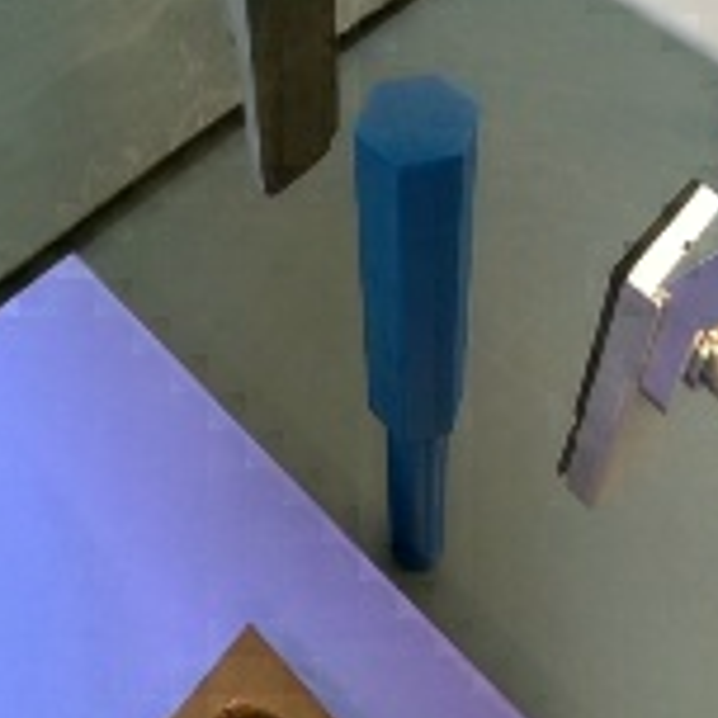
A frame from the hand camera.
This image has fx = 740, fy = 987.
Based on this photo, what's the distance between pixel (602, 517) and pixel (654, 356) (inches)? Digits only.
4.1
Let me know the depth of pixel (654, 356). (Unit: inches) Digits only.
4.2
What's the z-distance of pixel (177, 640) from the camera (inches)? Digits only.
5.1
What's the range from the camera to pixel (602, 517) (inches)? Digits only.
8.0
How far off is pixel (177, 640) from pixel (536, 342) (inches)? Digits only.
5.9
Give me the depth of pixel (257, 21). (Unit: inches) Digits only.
5.9
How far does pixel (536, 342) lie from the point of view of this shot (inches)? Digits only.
9.5
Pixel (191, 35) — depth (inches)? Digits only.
11.9
